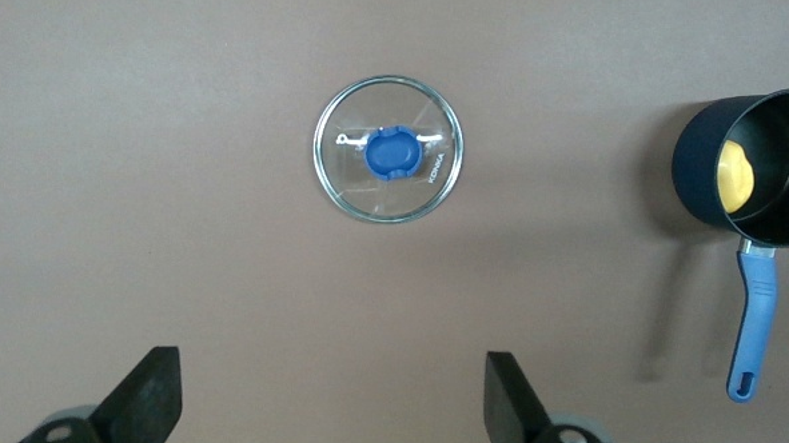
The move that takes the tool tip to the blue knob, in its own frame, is 0.038 metres right, 0.066 metres up and 0.391 metres forward.
